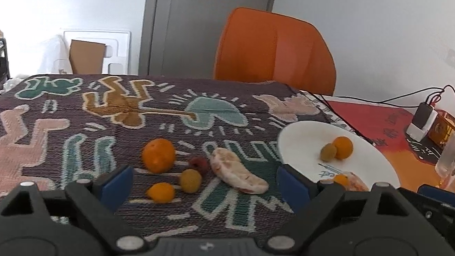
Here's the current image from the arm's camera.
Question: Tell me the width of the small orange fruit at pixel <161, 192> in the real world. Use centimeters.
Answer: roughly 2.5 cm

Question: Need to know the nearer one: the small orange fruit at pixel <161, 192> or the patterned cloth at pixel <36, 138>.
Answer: the small orange fruit

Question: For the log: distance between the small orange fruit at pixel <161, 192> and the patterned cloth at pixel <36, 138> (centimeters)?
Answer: roughly 19.8 cm

